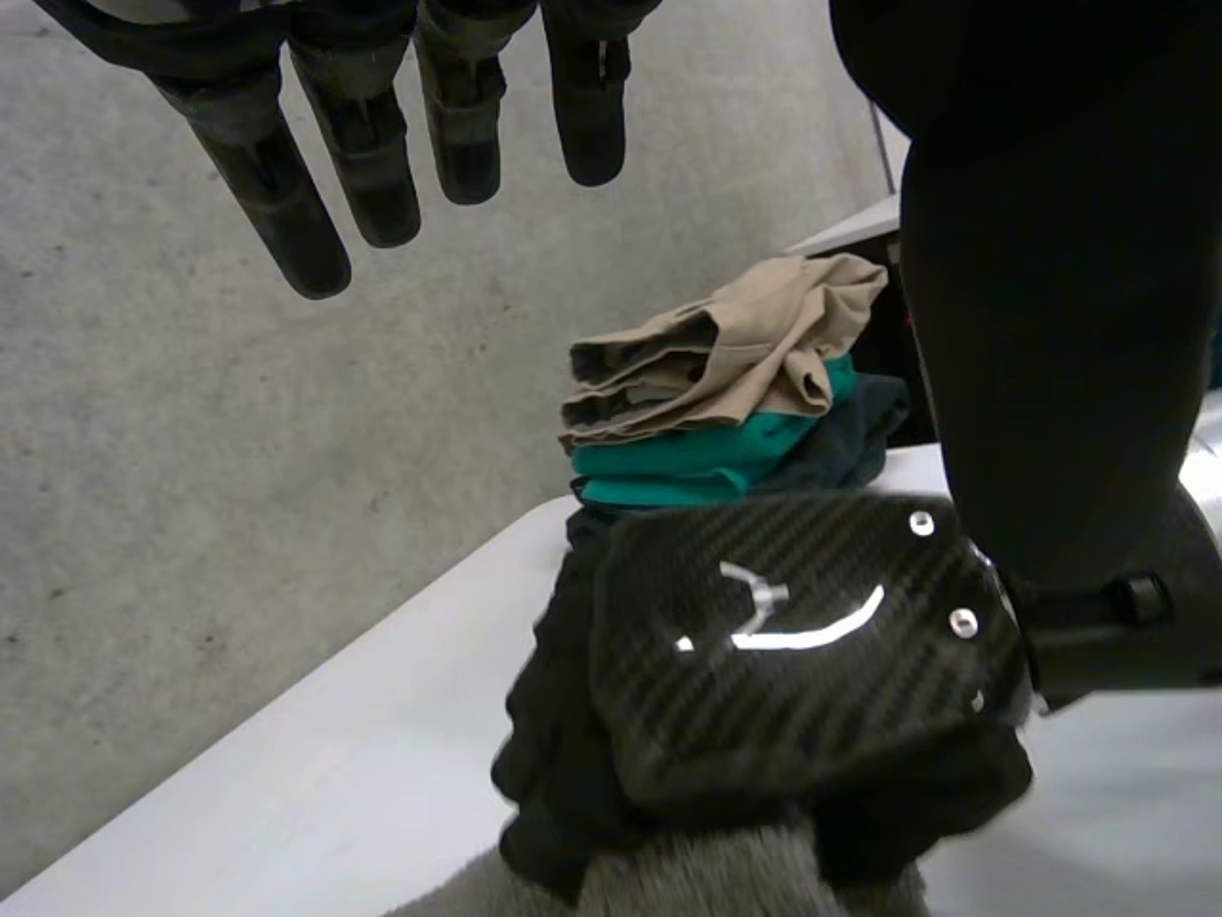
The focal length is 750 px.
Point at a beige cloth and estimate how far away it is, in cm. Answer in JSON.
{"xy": [739, 352], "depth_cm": 51.2}
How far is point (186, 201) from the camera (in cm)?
65.0
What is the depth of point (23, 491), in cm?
53.5
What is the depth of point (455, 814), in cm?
41.1
